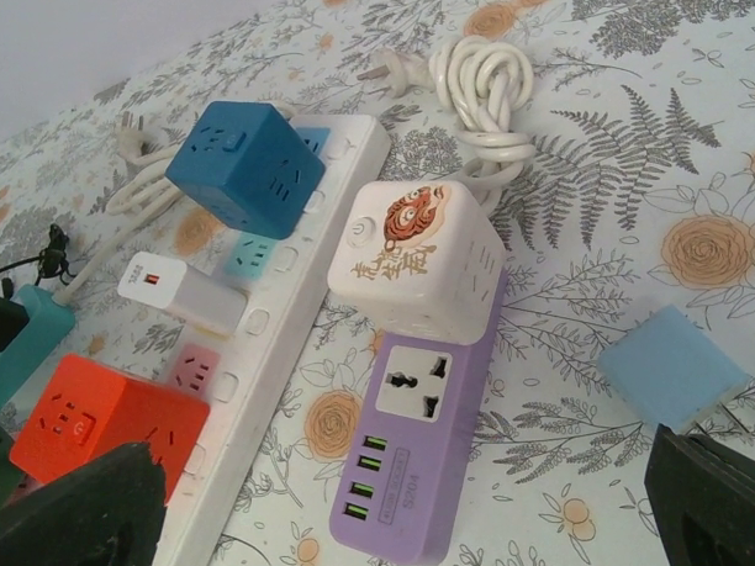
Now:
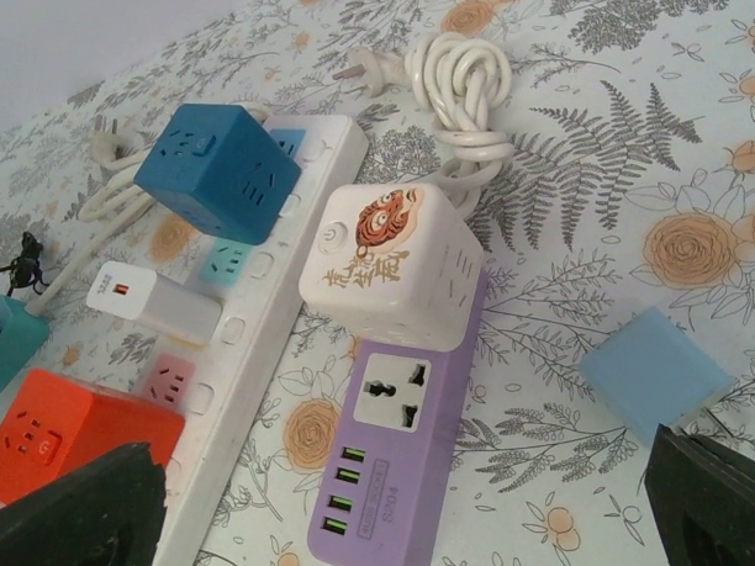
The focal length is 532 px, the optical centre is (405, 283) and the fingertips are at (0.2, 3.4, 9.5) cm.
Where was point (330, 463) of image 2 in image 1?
[351, 451]
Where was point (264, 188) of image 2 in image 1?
[290, 184]
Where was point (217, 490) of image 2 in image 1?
[239, 476]
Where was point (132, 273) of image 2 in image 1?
[163, 263]
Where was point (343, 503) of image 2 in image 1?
[364, 490]
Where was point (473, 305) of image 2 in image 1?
[494, 300]
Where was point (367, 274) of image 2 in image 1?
[394, 267]
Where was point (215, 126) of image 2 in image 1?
[245, 123]
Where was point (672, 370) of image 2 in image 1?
[688, 367]
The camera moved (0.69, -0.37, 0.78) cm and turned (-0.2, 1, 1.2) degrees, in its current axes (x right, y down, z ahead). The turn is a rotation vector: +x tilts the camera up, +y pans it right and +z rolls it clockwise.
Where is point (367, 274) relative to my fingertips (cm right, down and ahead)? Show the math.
Same point in image 1: (394, 267)
Lens distortion: small, but the shift is too small to rely on once the turn is undone
Depth by eye ≈ 20.7 cm
Right of the camera = (x - centre x) · depth / focal length = (367 - 405) · 20.7 / 532 = -1.5 cm
Down from the camera = (y - centre y) · depth / focal length = (274 - 283) · 20.7 / 532 = -0.4 cm
Offset = (right, down, depth) - fingertips = (-1.5, -0.4, 20.7) - (0.2, 3.4, 9.5) = (-1.7, -3.8, 11.2) cm
Between the fingers? no
